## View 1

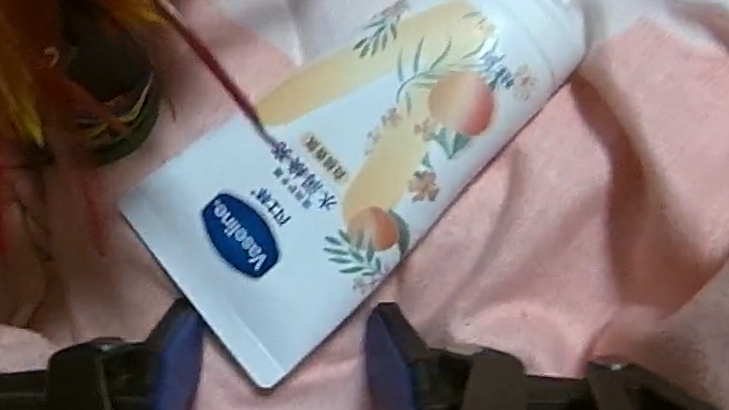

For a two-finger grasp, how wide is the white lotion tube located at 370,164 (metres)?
0.044 meters
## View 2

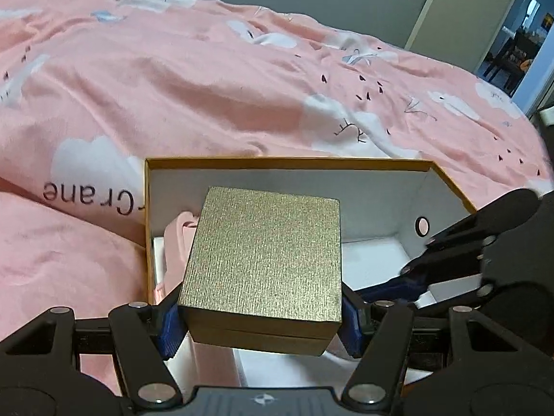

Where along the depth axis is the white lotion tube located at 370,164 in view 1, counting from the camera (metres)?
0.137 meters
